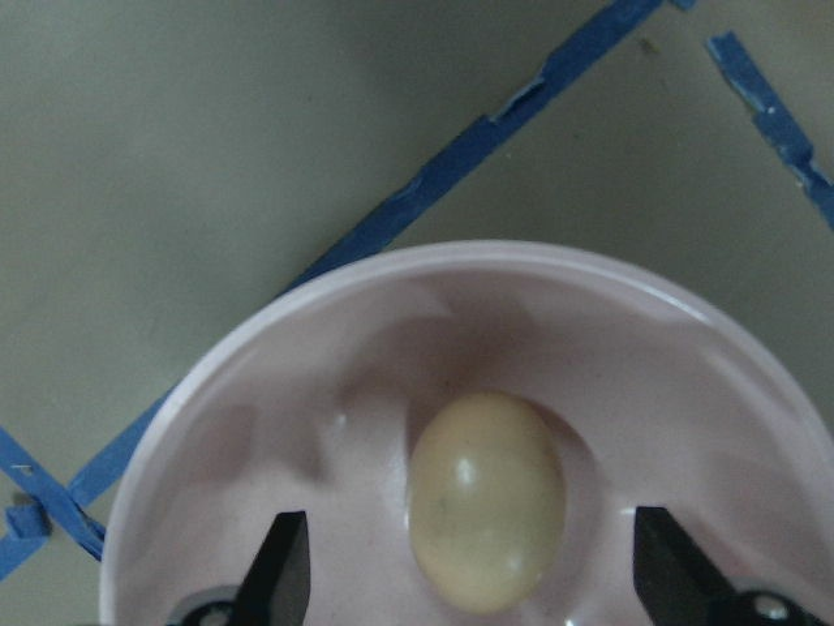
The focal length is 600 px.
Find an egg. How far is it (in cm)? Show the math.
Pixel: (485, 470)
Endpoints: (408, 503), (564, 503)
Size in the image = 564 - 408 = 156 px
Real size ≈ 3.9 cm
Distance from the camera = focal length · real size / size in the image = 600 · 3.9 / 156 = 15.0 cm
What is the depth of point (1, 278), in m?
0.17
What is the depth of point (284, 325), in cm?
11.4
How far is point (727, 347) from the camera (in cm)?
11.5
